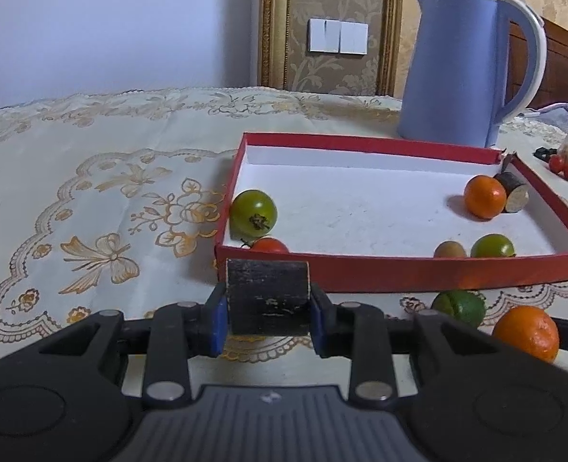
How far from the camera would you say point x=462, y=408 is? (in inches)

Roughly 2.2 in.

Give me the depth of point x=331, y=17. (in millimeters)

Estimated at 806 mm.

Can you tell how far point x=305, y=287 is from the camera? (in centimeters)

It's 13.4 cm away.

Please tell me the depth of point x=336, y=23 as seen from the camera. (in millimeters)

It's about 812 mm away.

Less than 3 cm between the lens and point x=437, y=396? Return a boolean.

False

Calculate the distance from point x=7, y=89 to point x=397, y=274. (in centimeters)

Best guess: 105.8 cm.

